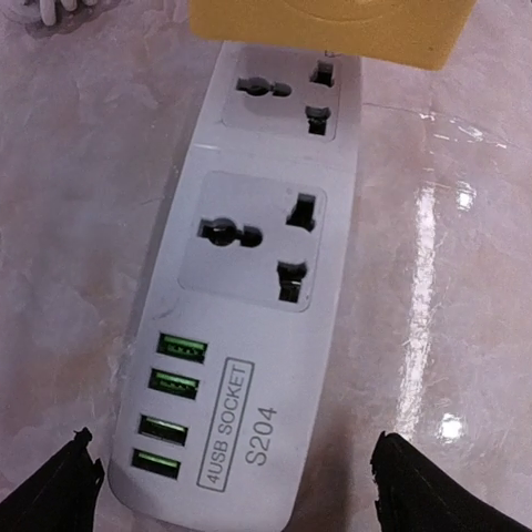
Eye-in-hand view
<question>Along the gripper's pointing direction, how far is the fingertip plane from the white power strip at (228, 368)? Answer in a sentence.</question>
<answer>Looking down the gripper's axis, the fingertips are behind the white power strip at (228, 368) by 0.4 inches.</answer>
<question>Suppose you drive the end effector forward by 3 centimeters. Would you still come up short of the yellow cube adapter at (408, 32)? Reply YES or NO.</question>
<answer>NO.</answer>
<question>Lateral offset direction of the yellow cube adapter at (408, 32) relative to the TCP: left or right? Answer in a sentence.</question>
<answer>To bring the tool in line with the yellow cube adapter at (408, 32), nudge it right.</answer>
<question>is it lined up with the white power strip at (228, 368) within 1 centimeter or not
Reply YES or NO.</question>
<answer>NO.</answer>
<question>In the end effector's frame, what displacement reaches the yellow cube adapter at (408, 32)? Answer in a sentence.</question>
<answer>The gripper should go 1.4 inches right, 4.0 inches up and 0.6 inches forward.</answer>
